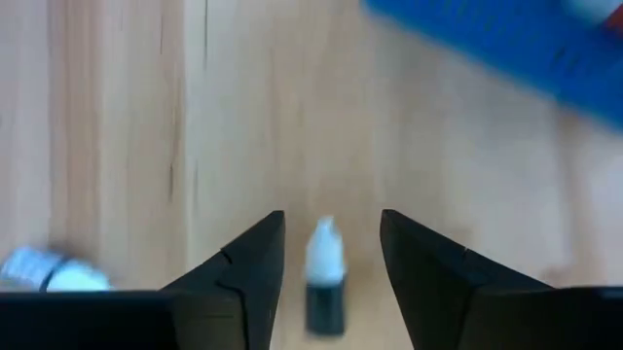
the spot at pixel [523, 226] depth (from camera) - 14.5 cm
the tiny white-capped bottle near [324, 272] depth (from camera) - 13.2 cm
the blue tray near [506, 28] depth (from camera) - 15.3 cm
the spot at pixel [300, 259] depth (from camera) - 14.8 cm
